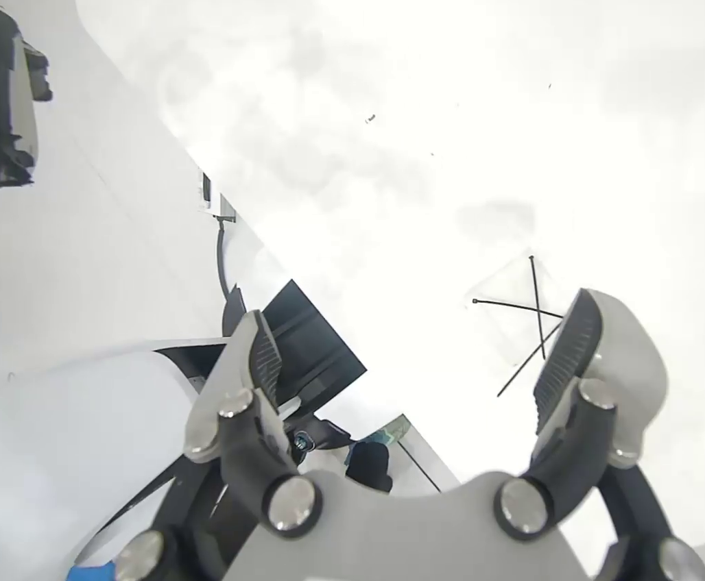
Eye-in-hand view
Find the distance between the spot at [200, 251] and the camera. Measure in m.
Roughly 1.57 m from the viewpoint.
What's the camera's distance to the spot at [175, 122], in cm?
46 cm, roughly.
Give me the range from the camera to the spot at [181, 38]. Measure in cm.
That's 43 cm.
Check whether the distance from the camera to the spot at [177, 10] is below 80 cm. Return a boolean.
true
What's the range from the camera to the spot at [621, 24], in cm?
It's about 19 cm away.
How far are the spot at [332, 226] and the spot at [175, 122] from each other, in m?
They're about 0.27 m apart.
